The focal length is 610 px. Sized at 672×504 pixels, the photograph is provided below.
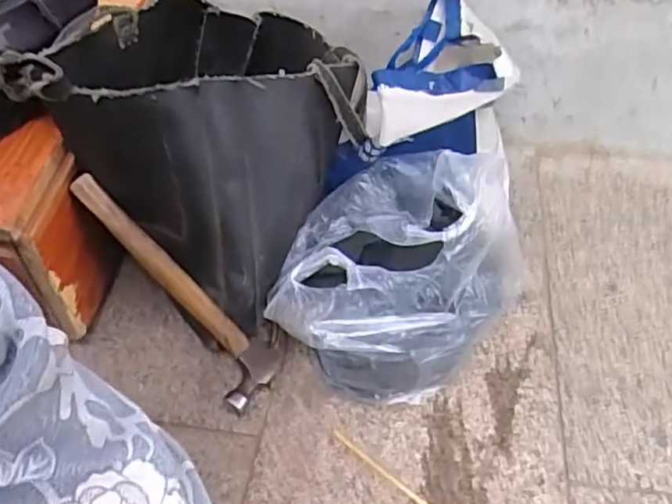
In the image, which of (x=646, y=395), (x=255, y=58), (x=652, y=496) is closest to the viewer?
(x=652, y=496)

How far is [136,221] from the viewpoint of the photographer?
2.151 ft

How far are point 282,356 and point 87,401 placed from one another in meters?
0.41

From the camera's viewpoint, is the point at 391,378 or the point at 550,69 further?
the point at 550,69

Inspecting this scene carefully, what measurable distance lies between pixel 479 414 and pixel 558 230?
304 millimetres

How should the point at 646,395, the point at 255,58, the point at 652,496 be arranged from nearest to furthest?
the point at 652,496, the point at 646,395, the point at 255,58

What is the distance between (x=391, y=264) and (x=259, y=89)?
217 millimetres

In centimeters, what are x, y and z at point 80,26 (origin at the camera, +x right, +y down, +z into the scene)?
(-25.4, -22.4, 61.9)

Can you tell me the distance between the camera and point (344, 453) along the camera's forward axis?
59.8cm

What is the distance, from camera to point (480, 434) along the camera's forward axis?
1.992 ft

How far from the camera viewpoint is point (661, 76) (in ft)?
2.61

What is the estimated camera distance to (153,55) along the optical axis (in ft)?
2.26

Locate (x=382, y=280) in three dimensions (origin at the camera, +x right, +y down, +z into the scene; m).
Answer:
(0.045, 0.027, 0.583)

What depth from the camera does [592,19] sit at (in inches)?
30.02

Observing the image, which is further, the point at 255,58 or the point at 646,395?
the point at 255,58

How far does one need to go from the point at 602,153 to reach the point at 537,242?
22.5 centimetres

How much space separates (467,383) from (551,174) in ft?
1.26

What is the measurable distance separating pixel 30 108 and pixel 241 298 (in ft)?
0.90

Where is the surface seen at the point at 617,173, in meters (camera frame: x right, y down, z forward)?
(0.414, -0.115, 0.874)

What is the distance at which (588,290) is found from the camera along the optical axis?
726 mm

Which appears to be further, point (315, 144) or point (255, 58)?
point (255, 58)

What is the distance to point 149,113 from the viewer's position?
1.803 ft

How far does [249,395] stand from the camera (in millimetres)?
634
